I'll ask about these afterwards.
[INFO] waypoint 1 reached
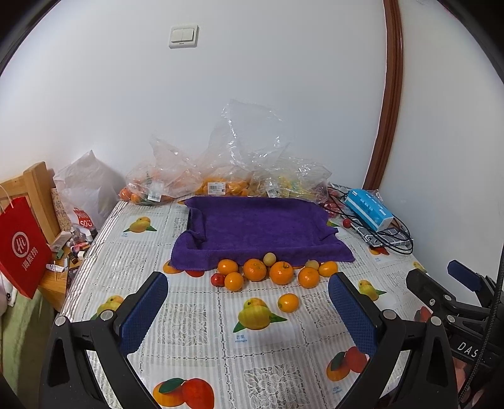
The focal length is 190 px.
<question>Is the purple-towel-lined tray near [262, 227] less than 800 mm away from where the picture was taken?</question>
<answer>yes</answer>
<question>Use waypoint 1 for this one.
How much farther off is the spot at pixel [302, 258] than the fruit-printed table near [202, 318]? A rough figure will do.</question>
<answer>about 115 mm</answer>
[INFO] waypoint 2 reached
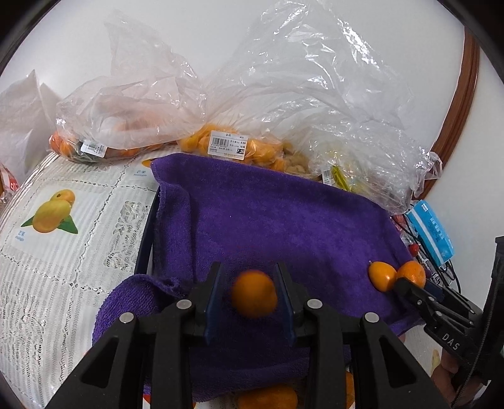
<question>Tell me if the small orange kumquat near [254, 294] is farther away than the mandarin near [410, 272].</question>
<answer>no</answer>
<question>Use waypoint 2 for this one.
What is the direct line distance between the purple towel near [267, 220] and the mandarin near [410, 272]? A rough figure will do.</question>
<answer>about 172 mm</answer>
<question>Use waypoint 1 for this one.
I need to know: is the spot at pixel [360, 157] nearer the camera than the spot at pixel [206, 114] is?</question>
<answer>no</answer>
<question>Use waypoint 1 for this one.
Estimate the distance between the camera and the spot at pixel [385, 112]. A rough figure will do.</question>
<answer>about 552 mm</answer>
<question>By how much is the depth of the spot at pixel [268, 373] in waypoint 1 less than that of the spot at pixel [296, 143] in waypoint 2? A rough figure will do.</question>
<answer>61 mm</answer>
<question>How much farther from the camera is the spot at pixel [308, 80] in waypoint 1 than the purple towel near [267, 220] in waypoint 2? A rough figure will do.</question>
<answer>295 mm</answer>
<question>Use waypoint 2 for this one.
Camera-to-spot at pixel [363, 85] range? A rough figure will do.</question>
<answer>about 100 mm</answer>
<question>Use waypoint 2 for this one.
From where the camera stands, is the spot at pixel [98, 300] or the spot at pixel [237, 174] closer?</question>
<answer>the spot at pixel [98, 300]</answer>
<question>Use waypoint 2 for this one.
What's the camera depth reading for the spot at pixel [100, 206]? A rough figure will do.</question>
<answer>about 154 mm</answer>
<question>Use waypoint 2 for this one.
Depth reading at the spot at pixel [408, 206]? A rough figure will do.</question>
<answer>about 254 mm</answer>
